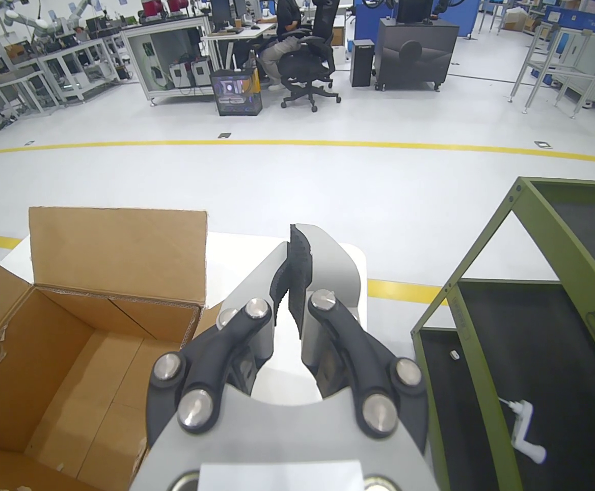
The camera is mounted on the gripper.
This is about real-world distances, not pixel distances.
Point (155, 55) is how far from point (419, 127)?
320.6 cm
Distance, point (377, 8) to point (61, 248)?
445.4 cm
What's the camera's distance to point (421, 333)?
89.7 cm
At what distance from the camera does point (155, 55) appear?
283.0 cm
What depth would a depth sensor at the camera report for point (61, 248)?
33.7 cm
